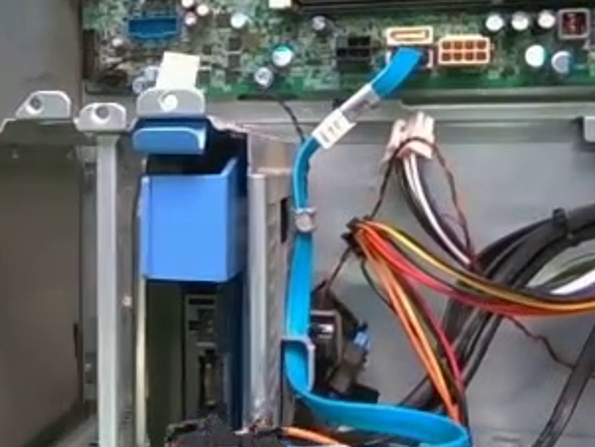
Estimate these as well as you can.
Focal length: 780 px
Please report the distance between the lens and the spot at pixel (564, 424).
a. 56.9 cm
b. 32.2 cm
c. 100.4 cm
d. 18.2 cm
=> b
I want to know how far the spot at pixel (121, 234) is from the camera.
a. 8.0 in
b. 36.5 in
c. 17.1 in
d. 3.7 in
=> a
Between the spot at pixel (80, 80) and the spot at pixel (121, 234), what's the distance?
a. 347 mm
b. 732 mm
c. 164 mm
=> c
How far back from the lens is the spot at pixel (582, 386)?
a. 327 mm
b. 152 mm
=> a
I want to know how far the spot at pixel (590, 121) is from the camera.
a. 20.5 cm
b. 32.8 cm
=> b
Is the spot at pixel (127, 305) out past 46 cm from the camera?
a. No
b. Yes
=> a
